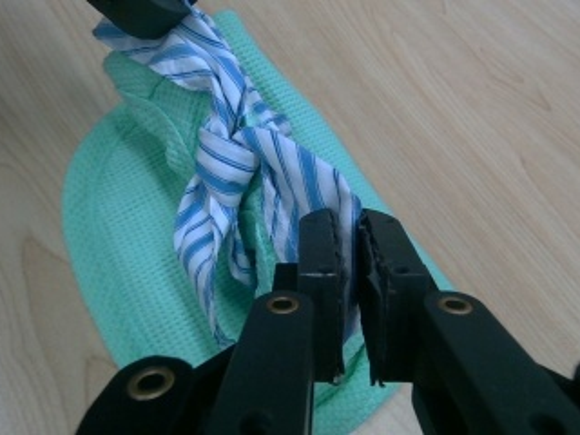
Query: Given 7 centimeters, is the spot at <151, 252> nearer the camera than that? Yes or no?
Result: no
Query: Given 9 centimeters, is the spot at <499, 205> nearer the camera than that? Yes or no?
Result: no
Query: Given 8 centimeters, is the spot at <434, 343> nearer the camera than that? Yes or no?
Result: yes
